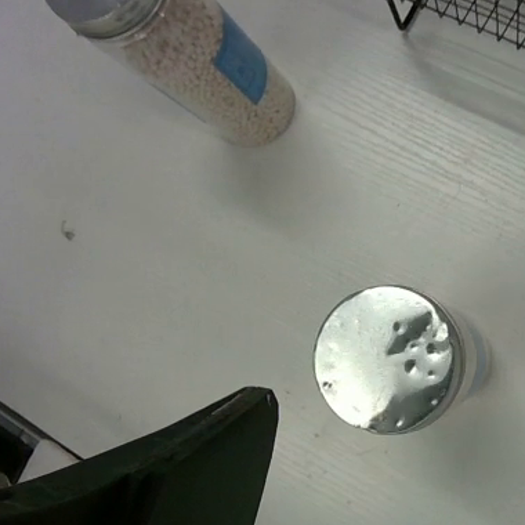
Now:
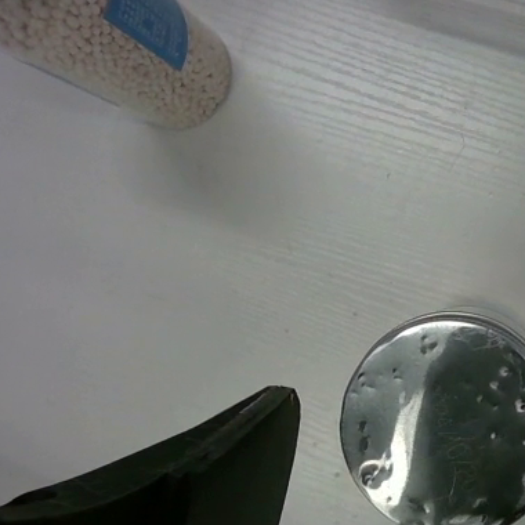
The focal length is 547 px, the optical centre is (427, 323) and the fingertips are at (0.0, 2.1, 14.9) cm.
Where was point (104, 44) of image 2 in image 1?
[208, 80]
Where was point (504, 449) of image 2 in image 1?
[415, 376]
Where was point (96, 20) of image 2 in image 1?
[206, 64]
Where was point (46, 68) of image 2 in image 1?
[165, 91]
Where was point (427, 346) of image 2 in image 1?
[380, 301]
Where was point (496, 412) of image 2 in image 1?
[414, 351]
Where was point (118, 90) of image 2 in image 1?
[209, 112]
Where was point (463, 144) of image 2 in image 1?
[459, 190]
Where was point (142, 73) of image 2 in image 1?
[229, 103]
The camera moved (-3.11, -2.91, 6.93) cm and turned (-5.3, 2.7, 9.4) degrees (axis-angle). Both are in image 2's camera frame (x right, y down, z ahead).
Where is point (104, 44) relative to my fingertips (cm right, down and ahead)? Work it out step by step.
Same point in image 1: (208, 80)
Lens distortion: small
With the camera's turn undone = (208, 80) rotated by (5.3, -2.7, -9.4) degrees = (123, 55)
Disparity in x = 123 - 104 = 19 px
Pixels from centre = 123 - 427 = -304 px
Depth = (focal length * move right - pixels from centre * move ahead) / disparity = (547 * (-3.11) - (-304) * 6.93) / 19 = (-1701.17 - (-2106.72)) / 19 = 405.55 / 19 = 21.3 cm
Right of the camera: about -12.8 cm
Down from the camera: about -11.0 cm
From the fingertips = (right, down, depth) - fingertips = (-12.8, -11.0, 21.3) - (0.0, 2.1, 14.9) = (-12.8, -13.1, 6.4) cm
Is that point where the fingertips would close? no
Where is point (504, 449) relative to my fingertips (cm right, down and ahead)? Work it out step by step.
Same point in image 1: (415, 376)
Lens distortion: small
With the camera's turn undone = (415, 376) rotated by (5.3, -2.7, -9.4) degrees = (394, 329)
Disparity in y = 329 - 449 = -120 px
Pixels from centre = 329 - 323 = 6 px
Depth = (focal length * move down - pixels from centre * move ahead) / disparity = (547 * (-2.91) - 6 * 6.93) / (-120) = (-1591.77 - 41.58) / (-120) = -1633.35 / (-120) = 13.6 cm
Right of the camera = (x - centre x) * depth / focal length = (504 - 427) * 13.6 / 547 = 1.9 cm
Down from the camera = (y - centre y) * depth / focal length = (449 - 323) * 13.6 / 547 = 3.1 cm
From the fingertips = (right, down, depth) - fingertips = (1.9, 3.1, 13.6) - (0.0, 2.1, 14.9) = (1.9, 1.0, -1.3) cm
Is that point where the fingertips would close? yes
